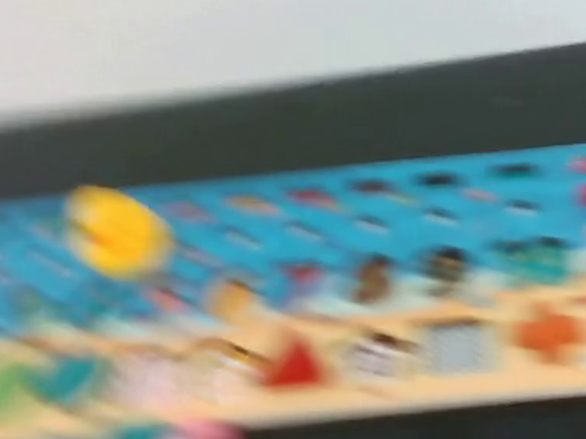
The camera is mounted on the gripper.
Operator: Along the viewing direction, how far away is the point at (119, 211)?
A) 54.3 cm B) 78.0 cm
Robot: A) 54.3 cm
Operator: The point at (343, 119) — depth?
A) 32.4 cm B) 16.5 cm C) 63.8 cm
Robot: C) 63.8 cm
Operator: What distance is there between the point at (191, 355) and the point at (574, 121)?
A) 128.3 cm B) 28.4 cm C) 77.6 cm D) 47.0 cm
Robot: B) 28.4 cm
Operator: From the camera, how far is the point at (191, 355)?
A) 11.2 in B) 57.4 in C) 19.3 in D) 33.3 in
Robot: C) 19.3 in
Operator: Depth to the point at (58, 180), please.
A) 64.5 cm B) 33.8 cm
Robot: A) 64.5 cm
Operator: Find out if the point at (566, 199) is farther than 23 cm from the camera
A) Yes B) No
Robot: A) Yes
